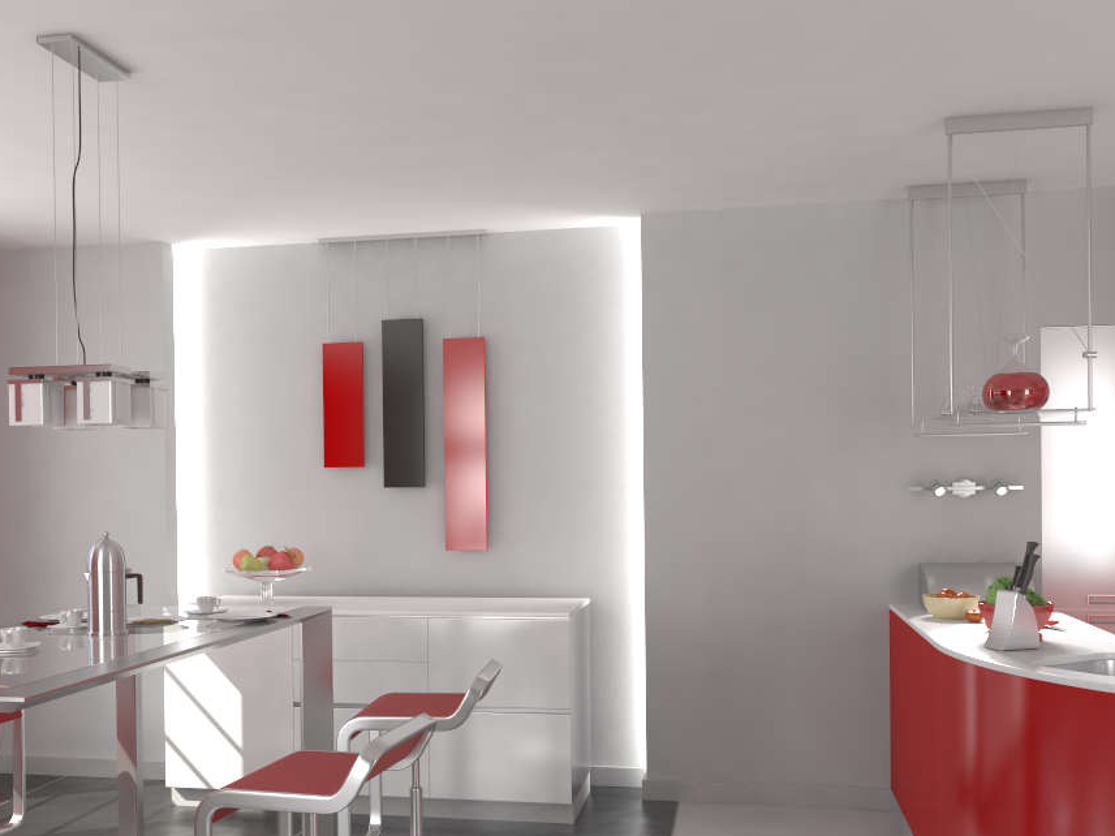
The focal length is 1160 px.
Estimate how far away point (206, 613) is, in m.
3.684
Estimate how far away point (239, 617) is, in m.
3.509
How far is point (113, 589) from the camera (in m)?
3.182
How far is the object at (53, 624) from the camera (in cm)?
342.4
